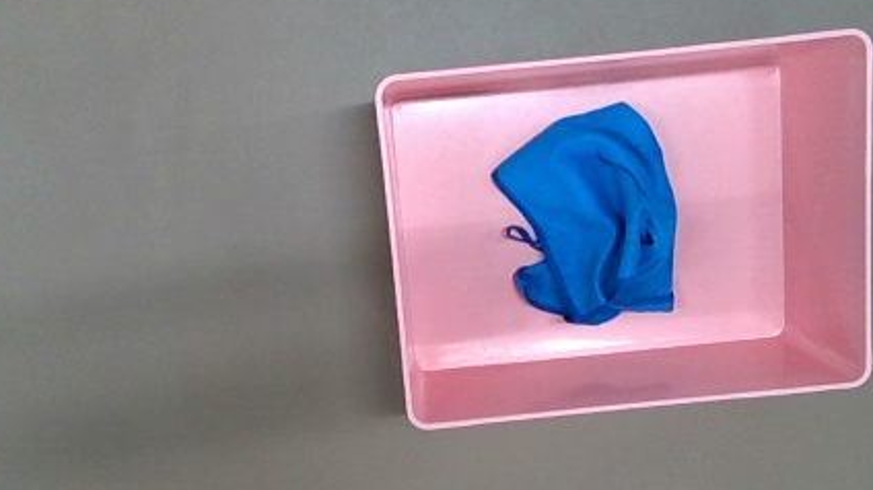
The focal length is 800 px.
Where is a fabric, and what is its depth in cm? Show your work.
Location: (589, 184)
Endpoints: (568, 118), (611, 317)
Size in pixels = sqrt((611 - 568)^2 + (317 - 118)^2) = 204 px
Real size ≈ 15.7 cm
Distance from the camera = focal length * real size / size in pixels = 800 * 15.7 / 204 = 61.6 cm
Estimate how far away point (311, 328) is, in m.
0.641
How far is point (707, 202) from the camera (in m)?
0.618
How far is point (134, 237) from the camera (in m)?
0.630
